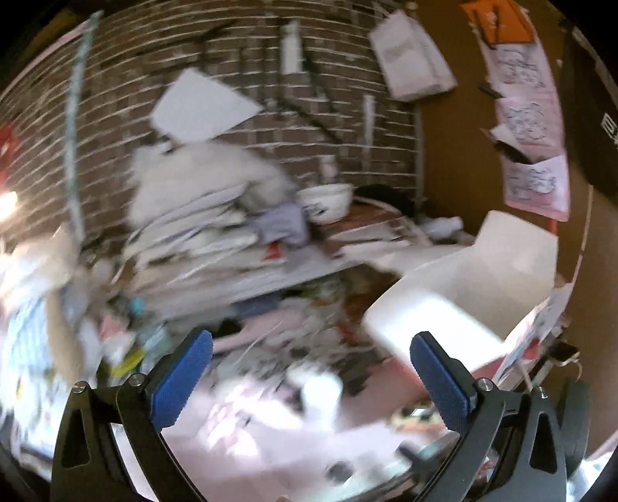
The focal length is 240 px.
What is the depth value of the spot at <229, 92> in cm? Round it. Roughly 52 centimetres.
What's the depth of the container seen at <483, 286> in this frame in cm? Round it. Roughly 29 centimetres.
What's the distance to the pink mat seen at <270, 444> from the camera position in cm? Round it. Roughly 20 centimetres.
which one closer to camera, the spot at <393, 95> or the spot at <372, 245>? The spot at <372, 245>.
